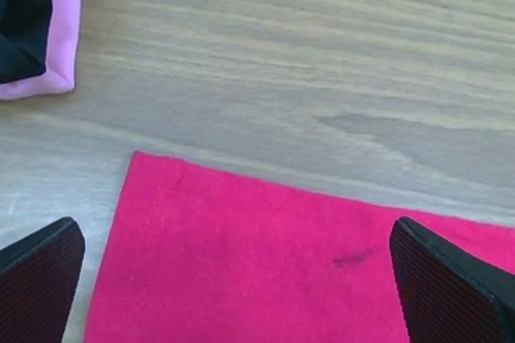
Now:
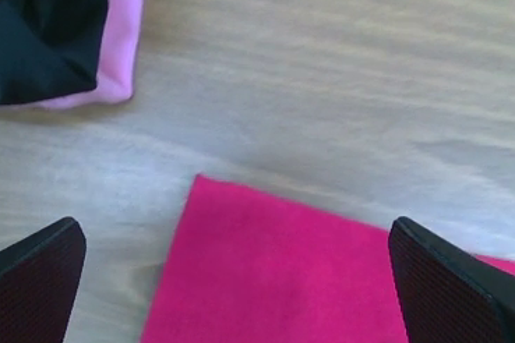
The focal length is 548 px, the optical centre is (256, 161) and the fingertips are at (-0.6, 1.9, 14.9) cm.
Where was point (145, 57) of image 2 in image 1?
[84, 56]
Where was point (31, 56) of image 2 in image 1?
out of view
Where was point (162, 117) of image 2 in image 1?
[101, 106]
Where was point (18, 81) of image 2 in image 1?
out of view
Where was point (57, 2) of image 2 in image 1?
[10, 0]
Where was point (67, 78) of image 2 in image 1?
[21, 63]
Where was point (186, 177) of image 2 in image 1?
[125, 155]
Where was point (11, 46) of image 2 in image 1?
out of view
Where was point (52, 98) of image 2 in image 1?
[6, 83]
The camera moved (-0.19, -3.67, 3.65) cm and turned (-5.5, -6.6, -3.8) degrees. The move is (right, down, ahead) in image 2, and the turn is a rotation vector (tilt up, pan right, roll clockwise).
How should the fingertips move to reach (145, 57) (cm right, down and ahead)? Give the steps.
Match in image 1: (84, 56)
Lens distortion: small
With the camera's turn undone = (84, 56) rotated by (5.5, 6.6, 3.8) degrees = (157, -5)
Parallax in y = -5 - 57 = -62 px
Pixels from centre = -5 - 161 = -166 px
Depth = (focal length · move down - pixels from centre · move ahead) / parallax = (548 · (-3.67) - (-166) · 3.65) / (-62) = (-2011.16 - (-605.9)) / (-62) = -1405.26 / (-62) = 22.7 cm
Right of the camera = (x - centre x) · depth / focal length = (145 - 256) · 22.7 / 548 = -4.6 cm
Down from the camera = (y - centre y) · depth / focal length = (57 - 161) · 22.7 / 548 = -4.3 cm
Offset = (right, down, depth) - fingertips = (-4.6, -4.3, 22.7) - (-0.6, 1.9, 14.9) = (-4.0, -6.2, 7.8) cm
Between the fingers? no
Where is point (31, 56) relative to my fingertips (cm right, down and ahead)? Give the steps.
Match in image 1: out of view, so can't triangulate
Depth ≈ 17.2 cm
Right of the camera = (x - centre x) · depth / focal length = (31 - 256) · 17.2 / 548 = -7.1 cm
Down from the camera = (y - centre y) · depth / focal length = (56 - 161) · 17.2 / 548 = -3.3 cm
Offset = (right, down, depth) - fingertips = (-7.1, -3.3, 17.2) - (-0.6, 1.9, 14.9) = (-6.5, -5.2, 2.3) cm
Between the fingers? no
